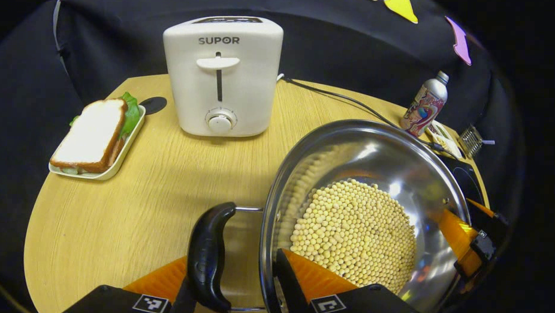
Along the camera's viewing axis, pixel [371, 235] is 18.2 centimetres out.
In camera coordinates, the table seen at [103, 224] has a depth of 12.3 centimetres.
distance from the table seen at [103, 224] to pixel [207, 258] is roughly 14.0 centimetres
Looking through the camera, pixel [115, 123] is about 17.2 centimetres away.
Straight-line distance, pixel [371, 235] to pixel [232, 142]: 21.1 centimetres.
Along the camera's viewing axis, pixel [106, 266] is 9.5 centimetres out.
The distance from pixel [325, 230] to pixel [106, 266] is 22.5 centimetres.
